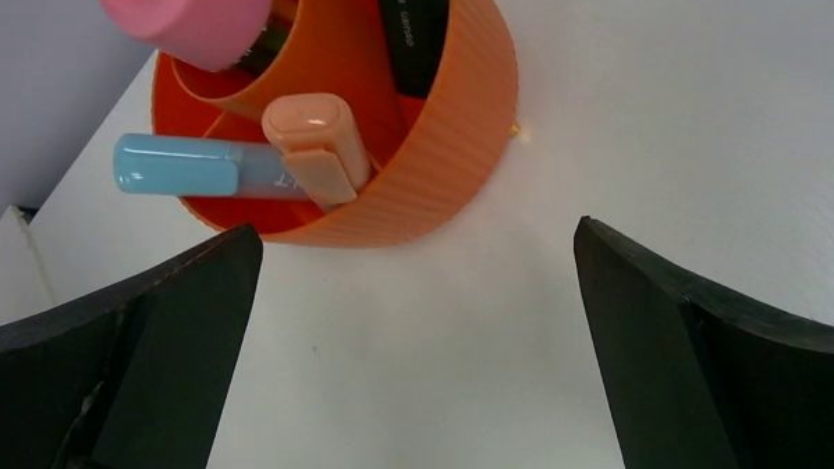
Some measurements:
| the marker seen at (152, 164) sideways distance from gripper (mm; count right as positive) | -87 |
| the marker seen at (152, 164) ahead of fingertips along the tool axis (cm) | 3.4 |
